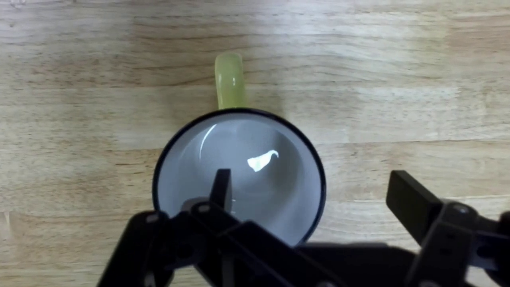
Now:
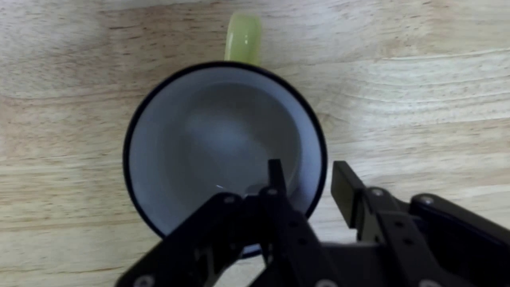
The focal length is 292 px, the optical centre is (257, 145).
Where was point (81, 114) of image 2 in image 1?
[89, 230]
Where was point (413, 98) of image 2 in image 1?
[368, 230]
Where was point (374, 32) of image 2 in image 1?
[340, 180]
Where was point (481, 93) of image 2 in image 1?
hidden
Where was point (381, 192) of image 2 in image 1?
on the gripper
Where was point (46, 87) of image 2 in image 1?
[57, 207]
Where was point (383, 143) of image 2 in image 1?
hidden
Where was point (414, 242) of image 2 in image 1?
on the gripper
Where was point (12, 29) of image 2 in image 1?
[28, 160]
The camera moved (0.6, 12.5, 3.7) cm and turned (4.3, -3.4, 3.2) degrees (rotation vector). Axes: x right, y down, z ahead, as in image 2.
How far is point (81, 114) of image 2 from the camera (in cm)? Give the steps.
In image 1: (89, 230)
Lens distortion: small
With the camera's turn undone = (89, 230) rotated by (-4.3, 3.4, -3.2) degrees = (113, 260)
Parallax in y = 260 - 114 = 146 px
Pixels from centre = 260 - 145 = 115 px
Depth = (focal length × move down - pixels from centre × move ahead) / parallax = (292 × 12.5 - 115 × 3.7) / 146 = (3650 - 425.5) / 146 = 3224.5 / 146 = 22.1 cm
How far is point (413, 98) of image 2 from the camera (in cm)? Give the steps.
In image 1: (368, 230)
Lens distortion: small
With the camera's turn undone = (368, 230) rotated by (-4.3, 3.4, -3.2) degrees = (397, 250)
Parallax in y = 250 - 98 = 152 px
Pixels from centre = 250 - 145 = 105 px
Depth = (focal length × move down - pixels from centre × move ahead) / parallax = (292 × 12.5 - 105 × 3.7) / 152 = (3650 - 388.5) / 152 = 3261.5 / 152 = 21.5 cm
